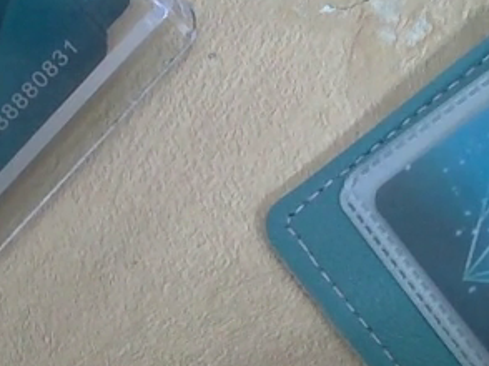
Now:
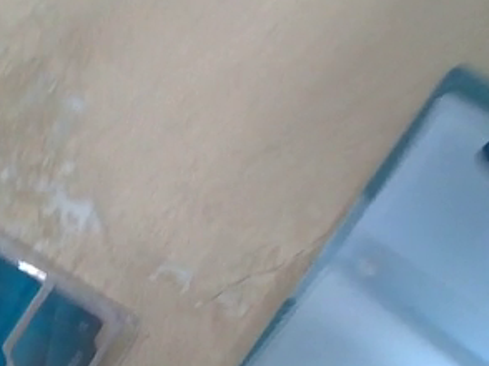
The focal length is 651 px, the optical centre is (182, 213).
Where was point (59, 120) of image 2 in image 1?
out of view
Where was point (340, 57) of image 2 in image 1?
out of view
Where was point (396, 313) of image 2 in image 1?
out of view
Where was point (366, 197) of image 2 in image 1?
out of view
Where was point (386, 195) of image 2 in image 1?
out of view
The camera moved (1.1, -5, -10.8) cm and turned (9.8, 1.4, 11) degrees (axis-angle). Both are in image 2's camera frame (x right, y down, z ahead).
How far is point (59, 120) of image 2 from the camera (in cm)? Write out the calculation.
Same point in image 1: out of view, so can't triangulate
Depth ~ 24.8 cm
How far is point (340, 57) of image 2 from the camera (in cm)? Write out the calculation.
Same point in image 1: out of view, so can't triangulate
Depth ~ 23.7 cm
